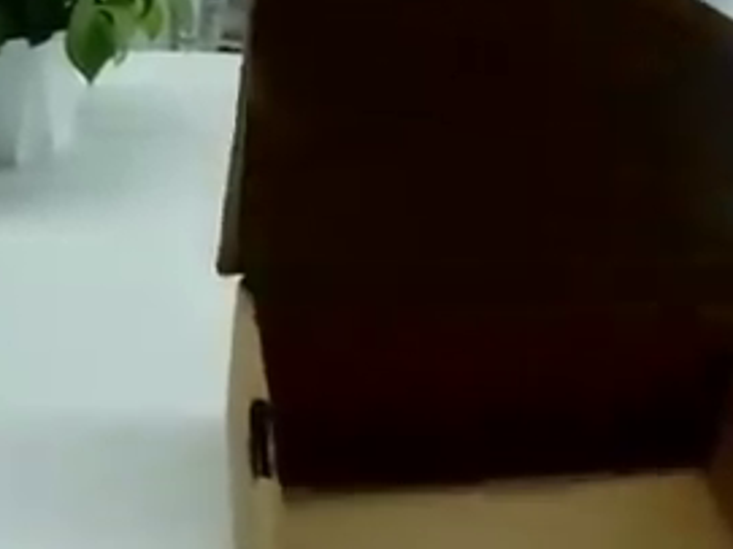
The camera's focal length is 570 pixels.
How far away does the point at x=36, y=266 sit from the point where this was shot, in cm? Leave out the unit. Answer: 34.0
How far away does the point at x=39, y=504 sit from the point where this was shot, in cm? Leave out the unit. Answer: 19.6
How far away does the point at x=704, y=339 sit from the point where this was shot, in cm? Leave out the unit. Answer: 27.1
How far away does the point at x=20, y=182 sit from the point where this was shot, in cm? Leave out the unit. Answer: 44.2
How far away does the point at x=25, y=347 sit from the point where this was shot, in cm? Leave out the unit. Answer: 27.3
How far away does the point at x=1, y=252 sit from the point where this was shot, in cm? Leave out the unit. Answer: 34.7
